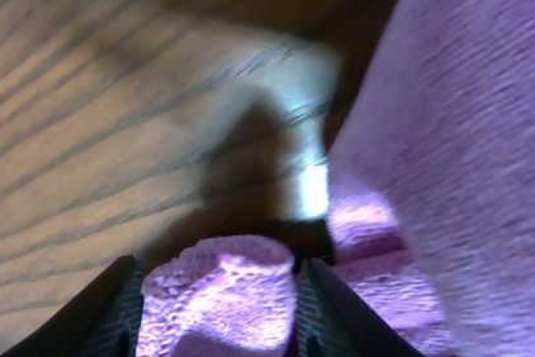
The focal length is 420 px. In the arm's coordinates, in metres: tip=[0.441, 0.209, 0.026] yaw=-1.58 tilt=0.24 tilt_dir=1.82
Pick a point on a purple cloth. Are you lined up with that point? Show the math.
Purple cloth: at (485, 146)
Where the gripper would land: (230, 247)
Gap right in the image ≈ 0.043 m
Gap up in the image ≈ 0.043 m
Image right, in the arm's axes = (cos(yaw), sin(yaw)) = (cos(-1.58), sin(-1.58)) = (-0.009, -1.000)
Image up, in the arm's axes = (-sin(yaw), cos(yaw)) = (1.000, -0.009)
Move = gap right * image right + gap up * image up = 0.043 * (-0.009, -1.000) + 0.043 * (1.000, -0.009) = (0.043, -0.043) m
New position = tip + move = (0.441, 0.209) + (0.043, -0.043) = (0.484, 0.166) m
Length of the move = sqrt(0.043^2 + (-0.043)^2) = 0.061 m
Lined up (within 0.02 m)? 0.061 >= 0.02, so no
